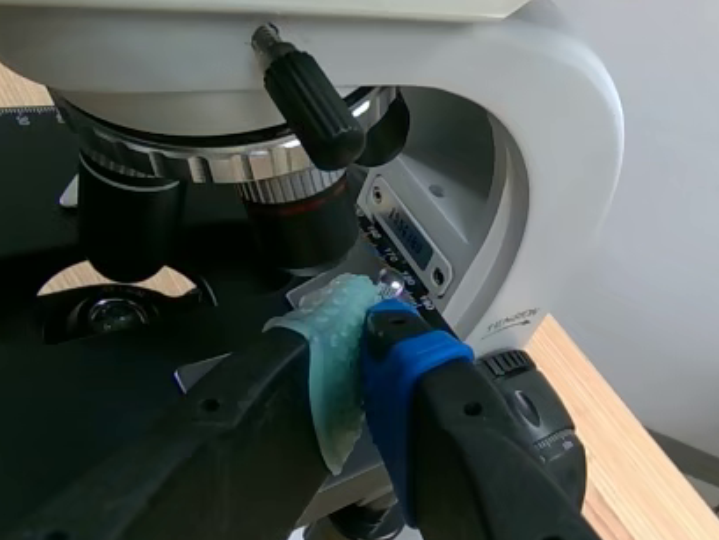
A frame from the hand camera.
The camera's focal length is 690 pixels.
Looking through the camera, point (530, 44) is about 13.3 cm away.
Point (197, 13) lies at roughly 9.9 cm from the camera.
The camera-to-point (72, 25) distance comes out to 9.8 cm.
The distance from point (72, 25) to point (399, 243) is 15.0 cm.
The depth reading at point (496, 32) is 12.7 cm.
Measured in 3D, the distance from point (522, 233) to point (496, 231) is 1.0 cm.
